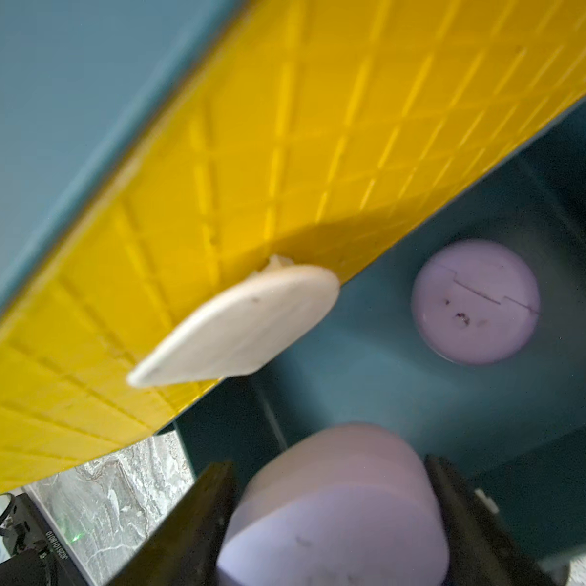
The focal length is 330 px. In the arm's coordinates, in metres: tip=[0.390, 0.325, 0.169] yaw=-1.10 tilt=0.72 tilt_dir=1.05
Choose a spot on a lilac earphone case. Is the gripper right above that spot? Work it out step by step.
Lilac earphone case: at (331, 507)
Where the gripper would land: (332, 475)
Gap right in the image ≈ 0.013 m
Gap up in the image ≈ 0.007 m, after correcting for the viewing angle (in raw pixels, the point is below the landing spot)
Image right, in the arm's axes = (cos(yaw), sin(yaw)) = (cos(-1.10), sin(-1.10)) = (0.454, -0.891)
Image up, in the arm's axes = (-sin(yaw), cos(yaw)) = (0.891, 0.454)
Move = gap right × image right + gap up × image up = 0.013 × (0.454, -0.891) + 0.007 × (0.891, 0.454) = (0.012, -0.008) m
Target = tip + move = (0.390, 0.325) + (0.012, -0.008) = (0.402, 0.317) m
Distance to move = √(0.012² + (-0.008)²) = 0.014 m
Lined up (within 0.02 m)? 0.014 < 0.02, so yes
